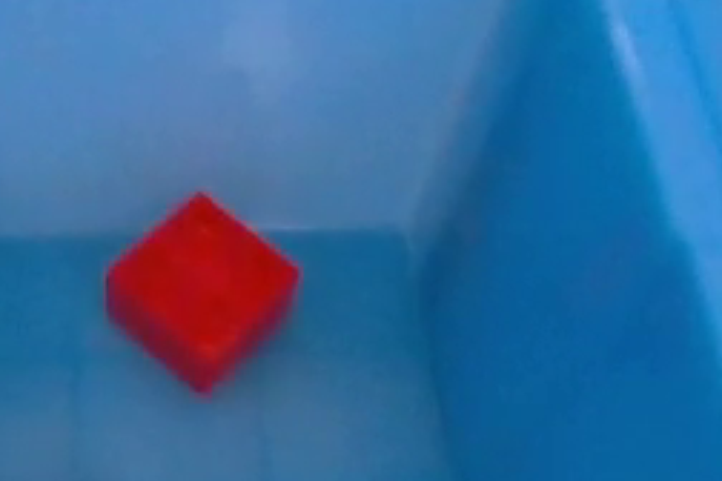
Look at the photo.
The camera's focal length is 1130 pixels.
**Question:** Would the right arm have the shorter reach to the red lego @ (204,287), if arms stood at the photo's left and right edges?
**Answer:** no

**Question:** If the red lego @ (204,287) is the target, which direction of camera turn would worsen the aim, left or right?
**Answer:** right

